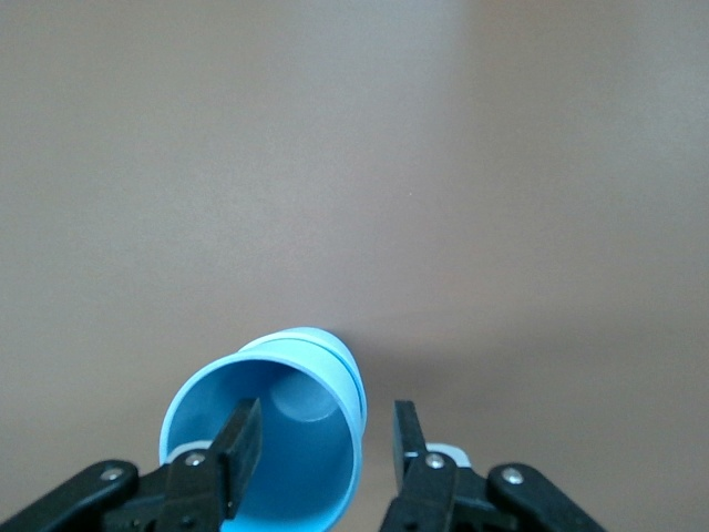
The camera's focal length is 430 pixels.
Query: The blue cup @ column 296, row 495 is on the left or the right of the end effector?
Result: left
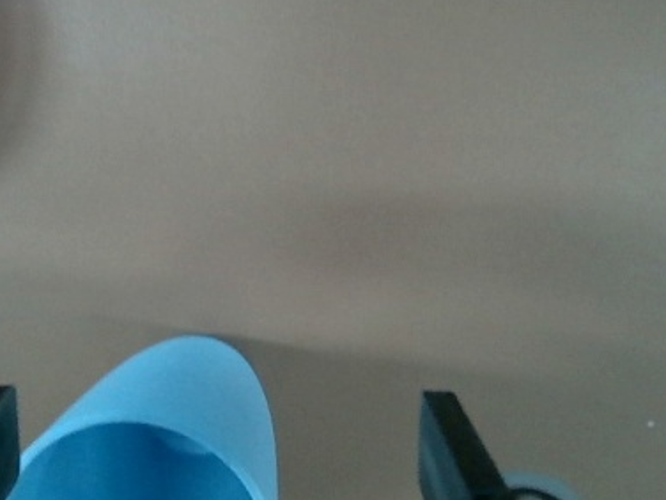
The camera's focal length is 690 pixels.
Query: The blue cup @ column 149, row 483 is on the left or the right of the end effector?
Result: left
